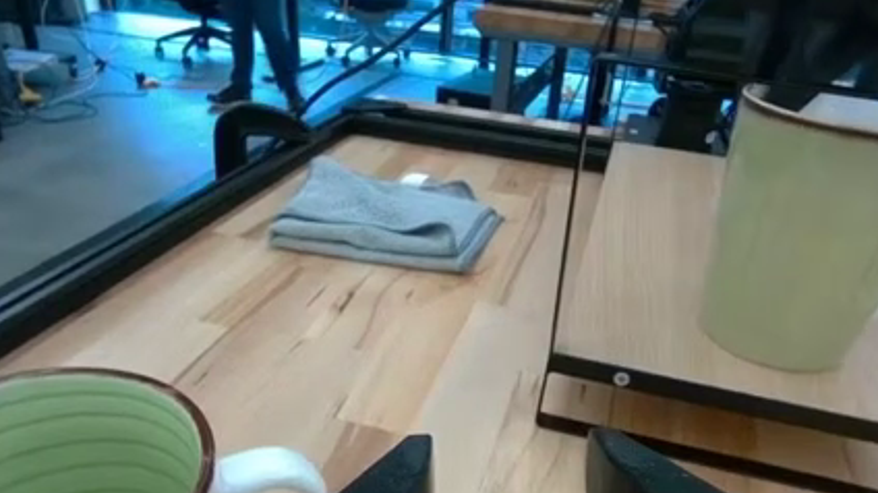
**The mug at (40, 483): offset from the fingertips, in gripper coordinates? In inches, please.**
5.0 inches left, 1.9 inches down, 2.7 inches forward

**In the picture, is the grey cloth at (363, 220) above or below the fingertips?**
Above

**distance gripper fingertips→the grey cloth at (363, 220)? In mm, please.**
426 millimetres

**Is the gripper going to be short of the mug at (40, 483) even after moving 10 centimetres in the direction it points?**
No

